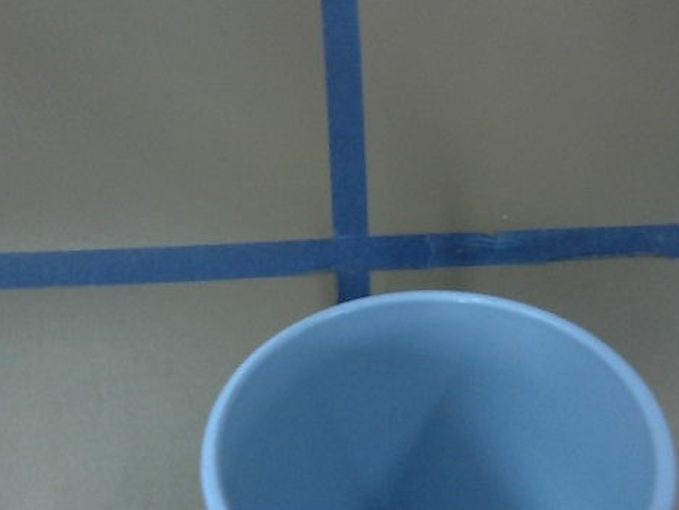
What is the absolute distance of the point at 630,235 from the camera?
0.191 m

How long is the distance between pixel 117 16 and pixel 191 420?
0.114 metres

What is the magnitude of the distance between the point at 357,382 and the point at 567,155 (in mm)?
101

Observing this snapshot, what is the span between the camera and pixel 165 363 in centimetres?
19.4

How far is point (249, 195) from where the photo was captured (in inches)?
7.54

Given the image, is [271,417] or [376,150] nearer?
[271,417]

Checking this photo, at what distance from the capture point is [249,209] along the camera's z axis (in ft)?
0.629

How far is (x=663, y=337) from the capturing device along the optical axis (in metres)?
0.192

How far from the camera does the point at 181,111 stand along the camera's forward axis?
0.191m

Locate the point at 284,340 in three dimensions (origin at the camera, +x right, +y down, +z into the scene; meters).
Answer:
(-0.010, 0.016, 0.125)

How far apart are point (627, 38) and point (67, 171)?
16.0 centimetres

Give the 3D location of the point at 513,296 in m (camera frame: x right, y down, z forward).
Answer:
(0.050, 0.012, 0.192)

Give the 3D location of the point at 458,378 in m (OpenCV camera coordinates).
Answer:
(0.023, 0.024, 0.129)

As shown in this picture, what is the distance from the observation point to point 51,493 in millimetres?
195

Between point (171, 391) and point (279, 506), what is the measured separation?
80 millimetres

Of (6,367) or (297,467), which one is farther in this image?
(6,367)

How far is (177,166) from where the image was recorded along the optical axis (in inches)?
7.53

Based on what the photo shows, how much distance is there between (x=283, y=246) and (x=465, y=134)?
0.060 m

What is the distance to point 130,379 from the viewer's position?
0.636ft

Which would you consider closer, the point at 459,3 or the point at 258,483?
the point at 258,483

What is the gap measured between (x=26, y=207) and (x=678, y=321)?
0.188 metres
